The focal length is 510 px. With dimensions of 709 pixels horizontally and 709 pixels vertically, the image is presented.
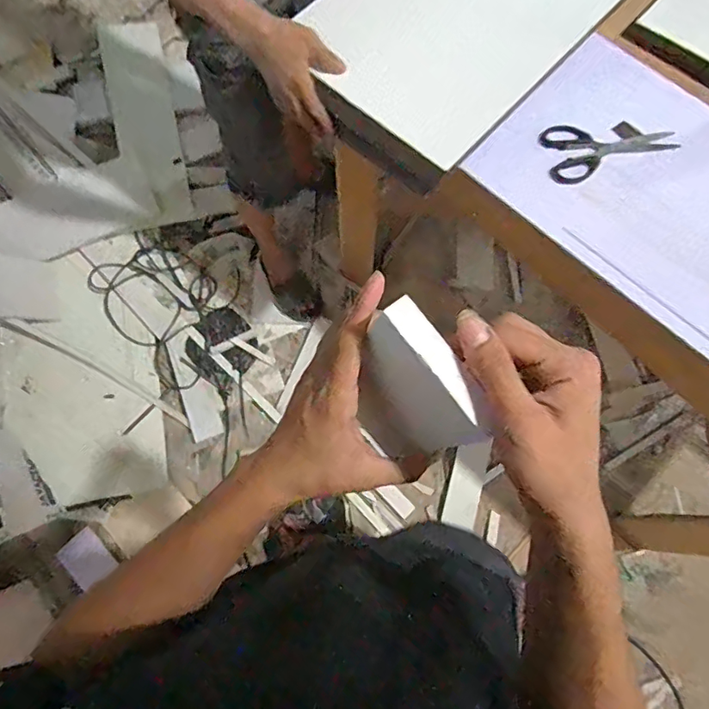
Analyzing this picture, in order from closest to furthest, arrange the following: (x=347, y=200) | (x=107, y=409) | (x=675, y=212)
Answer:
(x=675, y=212), (x=347, y=200), (x=107, y=409)

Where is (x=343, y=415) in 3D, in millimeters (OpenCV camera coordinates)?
(-7, 39, 328)

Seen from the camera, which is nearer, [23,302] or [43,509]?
[43,509]

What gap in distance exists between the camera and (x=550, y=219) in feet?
2.47

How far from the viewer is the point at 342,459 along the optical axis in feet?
1.10

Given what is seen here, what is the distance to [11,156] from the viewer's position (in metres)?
1.58

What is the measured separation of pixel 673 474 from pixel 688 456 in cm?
6.1

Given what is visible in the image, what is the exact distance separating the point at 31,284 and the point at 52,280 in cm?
5.6

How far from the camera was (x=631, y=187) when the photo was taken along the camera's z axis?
0.76 m

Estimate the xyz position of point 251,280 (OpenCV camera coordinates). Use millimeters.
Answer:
(-317, -229, 1571)

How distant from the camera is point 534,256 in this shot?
1.49 m

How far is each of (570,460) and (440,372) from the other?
81 mm

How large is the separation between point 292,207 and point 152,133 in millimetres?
523

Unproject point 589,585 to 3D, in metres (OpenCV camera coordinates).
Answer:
(0.129, 0.126, 0.279)

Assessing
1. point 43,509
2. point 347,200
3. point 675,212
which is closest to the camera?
point 675,212

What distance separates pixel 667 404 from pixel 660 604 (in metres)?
0.67

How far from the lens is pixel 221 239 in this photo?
1570mm

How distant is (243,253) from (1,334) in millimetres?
719

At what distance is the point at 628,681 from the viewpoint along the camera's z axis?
0.940 feet

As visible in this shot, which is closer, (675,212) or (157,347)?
(675,212)

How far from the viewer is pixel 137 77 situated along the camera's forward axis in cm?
161.3

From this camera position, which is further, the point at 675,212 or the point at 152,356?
the point at 152,356

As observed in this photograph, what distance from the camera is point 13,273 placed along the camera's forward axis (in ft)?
4.82
